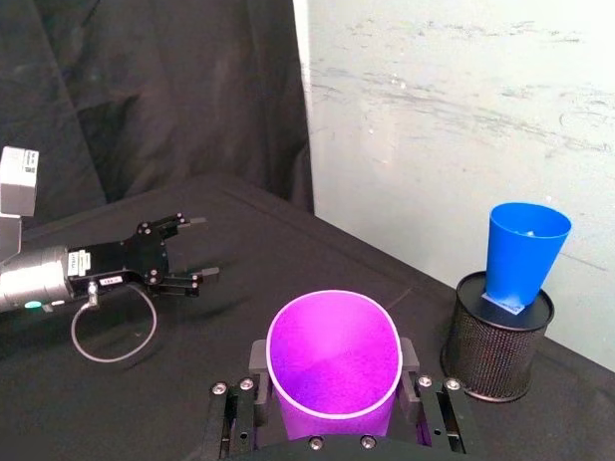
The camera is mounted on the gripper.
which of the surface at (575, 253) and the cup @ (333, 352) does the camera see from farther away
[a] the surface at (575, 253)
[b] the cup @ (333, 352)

[a]

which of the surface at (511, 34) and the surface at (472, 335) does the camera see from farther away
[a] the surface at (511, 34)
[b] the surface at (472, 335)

[a]

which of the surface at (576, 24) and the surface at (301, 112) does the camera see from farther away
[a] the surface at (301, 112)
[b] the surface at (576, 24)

[a]

